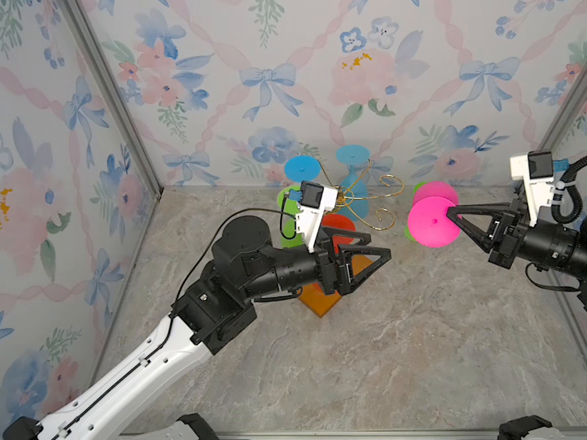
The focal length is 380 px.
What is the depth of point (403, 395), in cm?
84.1
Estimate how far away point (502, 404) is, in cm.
83.2
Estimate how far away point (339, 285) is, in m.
0.499
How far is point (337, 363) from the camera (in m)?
0.883
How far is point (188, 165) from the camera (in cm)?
120.5
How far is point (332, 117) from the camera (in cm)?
107.6
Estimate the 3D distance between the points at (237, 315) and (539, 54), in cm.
95.1
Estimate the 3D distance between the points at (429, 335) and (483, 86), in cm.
65.6
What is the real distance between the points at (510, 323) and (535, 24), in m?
0.707
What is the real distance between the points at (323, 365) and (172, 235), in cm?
58.0
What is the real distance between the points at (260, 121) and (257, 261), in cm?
73.4
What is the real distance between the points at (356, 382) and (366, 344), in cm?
9.2
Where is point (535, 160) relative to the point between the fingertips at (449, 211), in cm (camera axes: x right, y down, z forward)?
7.7, -5.9, -8.3
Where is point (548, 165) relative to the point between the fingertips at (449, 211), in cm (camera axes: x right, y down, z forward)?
8.8, -5.1, -9.2
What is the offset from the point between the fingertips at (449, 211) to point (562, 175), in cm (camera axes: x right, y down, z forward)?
10.7, -4.0, -8.8
